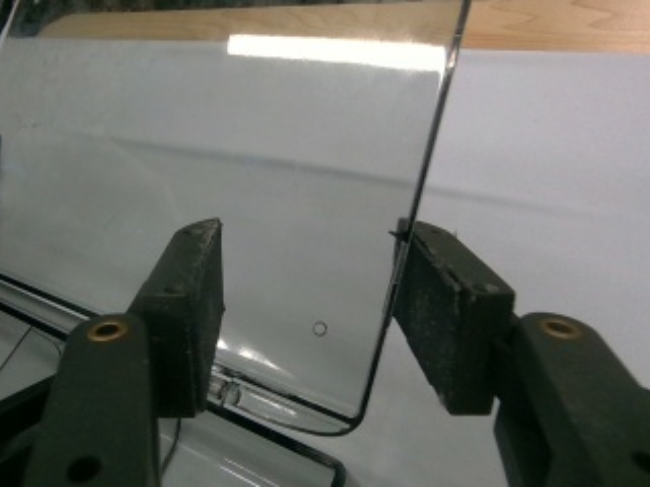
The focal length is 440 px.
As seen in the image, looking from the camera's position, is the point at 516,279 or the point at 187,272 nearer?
the point at 187,272

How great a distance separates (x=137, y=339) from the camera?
0.065m

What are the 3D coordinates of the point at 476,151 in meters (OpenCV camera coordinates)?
(0.060, -0.037, 0.182)

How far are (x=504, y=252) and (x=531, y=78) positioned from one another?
0.092 meters

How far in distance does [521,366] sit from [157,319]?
55 mm

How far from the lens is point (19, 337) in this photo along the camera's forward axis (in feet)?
0.567

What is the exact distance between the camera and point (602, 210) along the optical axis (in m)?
0.156

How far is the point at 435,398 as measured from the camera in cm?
13.2

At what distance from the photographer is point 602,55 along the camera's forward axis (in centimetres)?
19.8

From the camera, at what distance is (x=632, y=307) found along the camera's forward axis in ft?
0.447

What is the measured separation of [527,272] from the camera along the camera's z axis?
0.149m

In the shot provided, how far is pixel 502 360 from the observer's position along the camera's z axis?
0.226ft

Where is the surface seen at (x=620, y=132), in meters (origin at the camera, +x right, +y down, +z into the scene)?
(0.108, -0.041, 0.173)

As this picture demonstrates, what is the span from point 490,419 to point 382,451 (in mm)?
31

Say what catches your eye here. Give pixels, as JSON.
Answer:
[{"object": "lid", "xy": [210, 132]}]

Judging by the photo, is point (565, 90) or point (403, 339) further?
point (565, 90)

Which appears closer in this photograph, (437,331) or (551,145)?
(437,331)

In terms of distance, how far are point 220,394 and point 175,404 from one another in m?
0.020
